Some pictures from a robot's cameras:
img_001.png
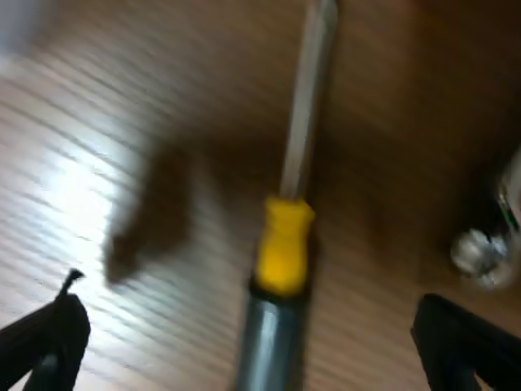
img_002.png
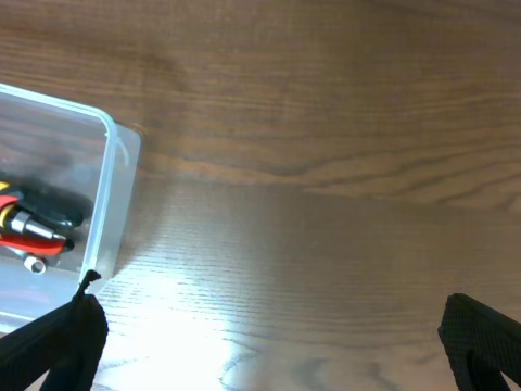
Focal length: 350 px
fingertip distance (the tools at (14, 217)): 13 in
